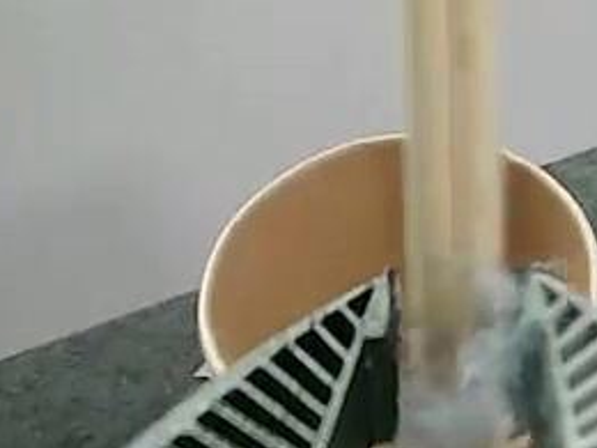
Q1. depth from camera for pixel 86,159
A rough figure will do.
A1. around 406 millimetres

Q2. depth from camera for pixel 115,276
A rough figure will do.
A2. around 442 millimetres

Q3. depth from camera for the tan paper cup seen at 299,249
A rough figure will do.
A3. around 230 millimetres

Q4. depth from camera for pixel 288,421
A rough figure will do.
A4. around 109 millimetres

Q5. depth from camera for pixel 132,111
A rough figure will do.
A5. around 399 millimetres

